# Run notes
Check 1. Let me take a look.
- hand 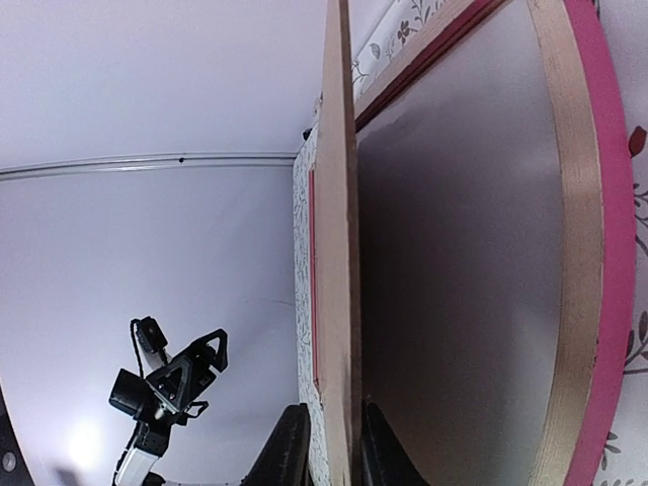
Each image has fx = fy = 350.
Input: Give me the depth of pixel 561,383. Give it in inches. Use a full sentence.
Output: Looking through the camera, pixel 561,383 is about 3.1 in away.
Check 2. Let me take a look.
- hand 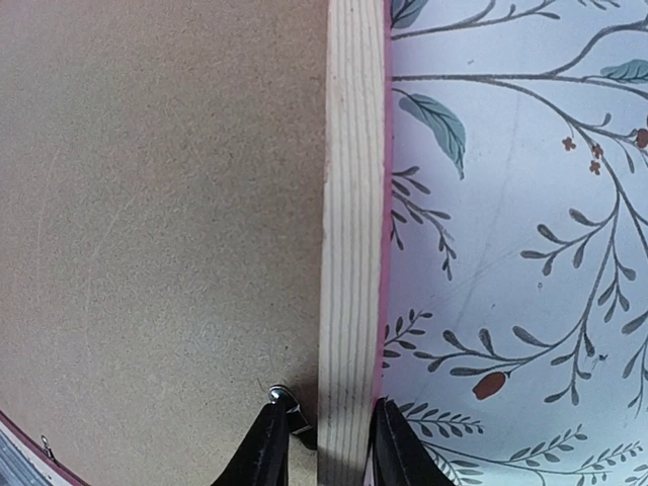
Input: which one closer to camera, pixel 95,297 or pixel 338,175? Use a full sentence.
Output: Of pixel 95,297 and pixel 338,175, the shallower in depth is pixel 338,175.
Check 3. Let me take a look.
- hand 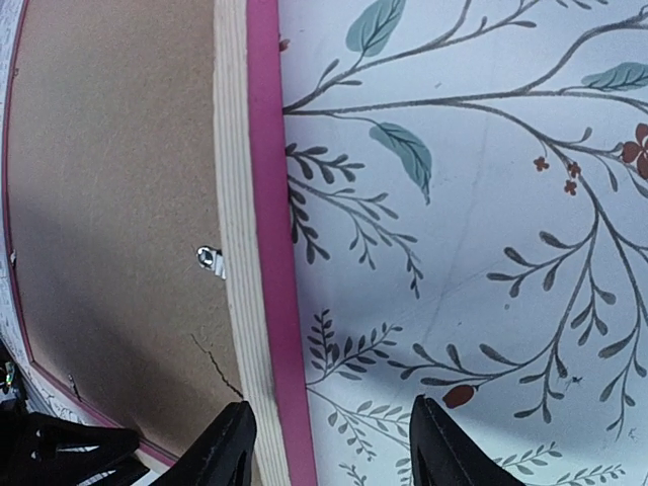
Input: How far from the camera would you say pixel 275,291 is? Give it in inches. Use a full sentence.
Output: The distance from the camera to pixel 275,291 is 4.3 in.
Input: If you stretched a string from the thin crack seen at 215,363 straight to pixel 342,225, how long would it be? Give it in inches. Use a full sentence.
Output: The estimated distance from pixel 342,225 to the thin crack seen at 215,363 is 3.1 in.
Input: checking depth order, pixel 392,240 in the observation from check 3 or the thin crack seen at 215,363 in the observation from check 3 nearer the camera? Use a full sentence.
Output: When pixel 392,240 in the observation from check 3 and the thin crack seen at 215,363 in the observation from check 3 are compared by distance to the camera, the closer is pixel 392,240 in the observation from check 3.
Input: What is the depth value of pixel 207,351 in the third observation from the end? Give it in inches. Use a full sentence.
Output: As far as I can tell, pixel 207,351 in the third observation from the end is 19.2 in from the camera.
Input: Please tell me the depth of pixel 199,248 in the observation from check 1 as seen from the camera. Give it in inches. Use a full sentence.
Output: The camera's distance to pixel 199,248 in the observation from check 1 comes out to 31.9 in.
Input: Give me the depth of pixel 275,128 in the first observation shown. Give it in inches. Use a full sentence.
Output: Pixel 275,128 in the first observation shown lies at roughly 24.9 in from the camera.
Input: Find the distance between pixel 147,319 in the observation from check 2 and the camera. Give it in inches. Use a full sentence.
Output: The estimated depth of pixel 147,319 in the observation from check 2 from the camera is 4.5 in.
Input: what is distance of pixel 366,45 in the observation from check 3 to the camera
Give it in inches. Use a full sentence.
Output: The estimated depth of pixel 366,45 in the observation from check 3 from the camera is 3.8 in.
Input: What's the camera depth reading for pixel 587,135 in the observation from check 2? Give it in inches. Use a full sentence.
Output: Relative to the camera, pixel 587,135 in the observation from check 2 sits at a depth of 3.0 in.
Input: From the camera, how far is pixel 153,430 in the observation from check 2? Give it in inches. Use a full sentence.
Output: Pixel 153,430 in the observation from check 2 lies at roughly 4.7 in from the camera.
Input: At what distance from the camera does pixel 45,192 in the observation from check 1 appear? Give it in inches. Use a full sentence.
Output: Pixel 45,192 in the observation from check 1 sits 28.0 in from the camera.
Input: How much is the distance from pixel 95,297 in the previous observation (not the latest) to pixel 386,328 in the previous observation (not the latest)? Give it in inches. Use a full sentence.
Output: Between pixel 95,297 in the previous observation (not the latest) and pixel 386,328 in the previous observation (not the latest), the distance is 4.6 in.
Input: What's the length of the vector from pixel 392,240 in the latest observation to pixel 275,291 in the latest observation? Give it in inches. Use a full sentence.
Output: The straight-line distance between pixel 392,240 in the latest observation and pixel 275,291 in the latest observation is 1.6 in.
